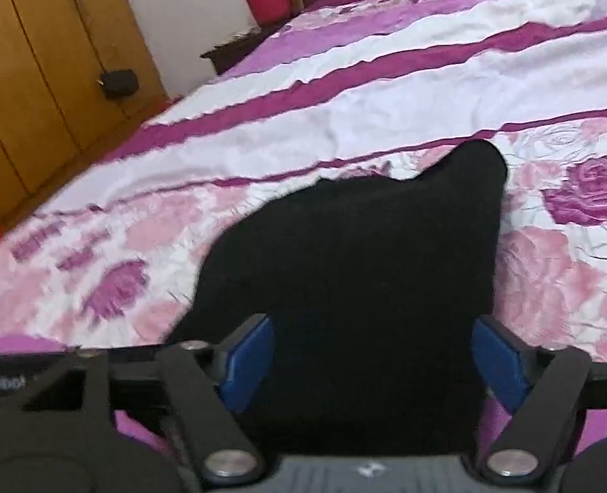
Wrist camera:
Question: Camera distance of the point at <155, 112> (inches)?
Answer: 110 inches

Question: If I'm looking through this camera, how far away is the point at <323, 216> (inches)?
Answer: 12 inches

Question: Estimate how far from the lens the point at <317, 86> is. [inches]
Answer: 32 inches

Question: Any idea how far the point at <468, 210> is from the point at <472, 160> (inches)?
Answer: 2 inches

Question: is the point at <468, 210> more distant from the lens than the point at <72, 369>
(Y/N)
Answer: Y

